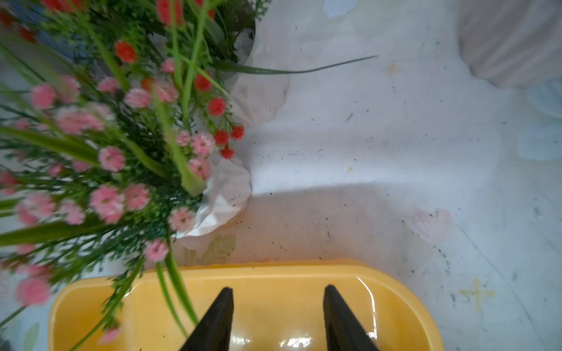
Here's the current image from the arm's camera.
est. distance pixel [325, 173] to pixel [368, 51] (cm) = 13.3
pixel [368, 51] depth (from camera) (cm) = 21.4
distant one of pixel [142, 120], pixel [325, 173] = pixel [325, 173]
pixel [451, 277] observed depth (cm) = 18.1
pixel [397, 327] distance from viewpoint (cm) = 16.9
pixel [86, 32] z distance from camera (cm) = 11.0
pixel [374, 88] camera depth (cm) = 20.7
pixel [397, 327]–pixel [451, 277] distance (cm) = 6.8
